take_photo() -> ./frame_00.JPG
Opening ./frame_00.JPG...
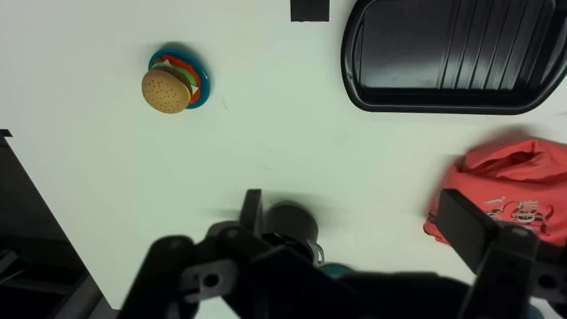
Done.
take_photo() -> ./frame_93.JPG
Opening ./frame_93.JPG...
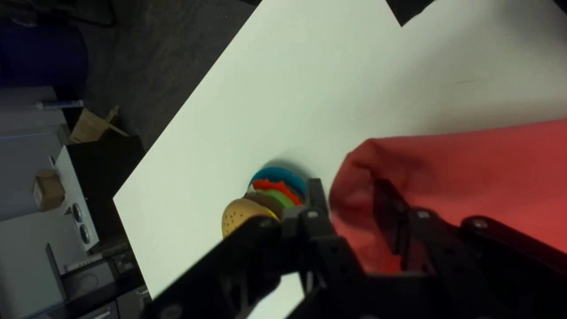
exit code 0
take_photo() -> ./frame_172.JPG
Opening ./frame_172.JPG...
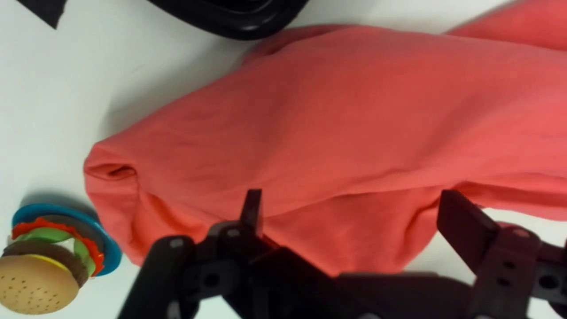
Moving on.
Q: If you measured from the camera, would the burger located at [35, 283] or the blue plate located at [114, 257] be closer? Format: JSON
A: {"answer": "burger"}
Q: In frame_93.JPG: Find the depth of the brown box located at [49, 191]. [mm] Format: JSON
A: {"answer_mm": 2241}
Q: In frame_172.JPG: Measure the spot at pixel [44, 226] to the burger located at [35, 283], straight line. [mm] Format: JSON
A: {"answer_mm": 47}
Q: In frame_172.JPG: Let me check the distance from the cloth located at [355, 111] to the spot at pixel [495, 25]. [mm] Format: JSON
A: {"answer_mm": 88}
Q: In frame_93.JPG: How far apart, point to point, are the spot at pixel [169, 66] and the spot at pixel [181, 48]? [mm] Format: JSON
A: {"answer_mm": 158}
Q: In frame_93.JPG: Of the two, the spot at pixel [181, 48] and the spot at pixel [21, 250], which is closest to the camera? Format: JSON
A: {"answer": "spot at pixel [181, 48]"}
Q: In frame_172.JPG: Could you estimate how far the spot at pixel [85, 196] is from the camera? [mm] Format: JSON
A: {"answer_mm": 284}
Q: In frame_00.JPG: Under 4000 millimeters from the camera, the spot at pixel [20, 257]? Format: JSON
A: {"answer": true}
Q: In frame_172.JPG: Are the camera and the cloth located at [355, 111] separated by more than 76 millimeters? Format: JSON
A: {"answer": true}
